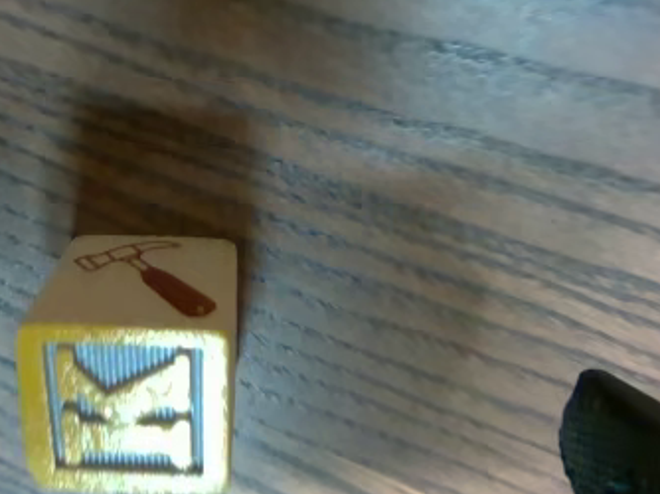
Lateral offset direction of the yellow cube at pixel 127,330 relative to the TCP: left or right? Should be left.
